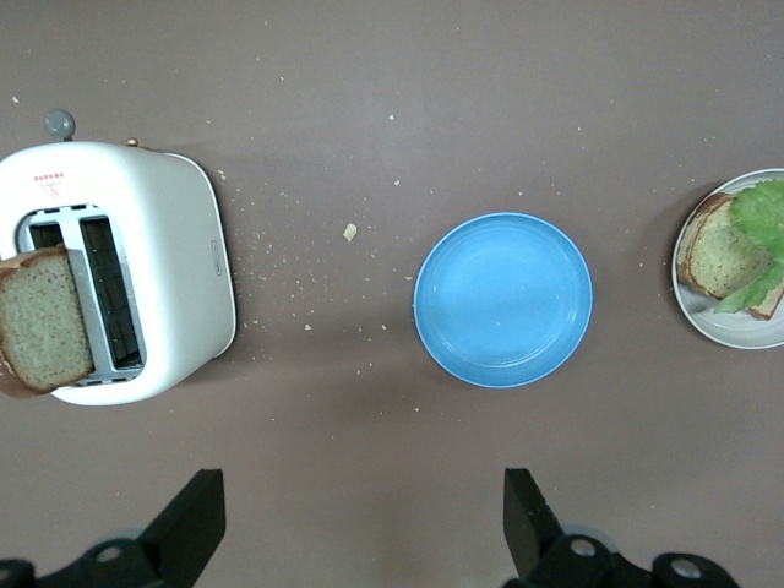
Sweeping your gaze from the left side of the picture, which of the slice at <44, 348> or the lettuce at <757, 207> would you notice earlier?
The slice.
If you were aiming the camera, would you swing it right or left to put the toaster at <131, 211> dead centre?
Left.
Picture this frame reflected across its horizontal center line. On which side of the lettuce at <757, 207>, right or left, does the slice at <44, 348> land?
Left.
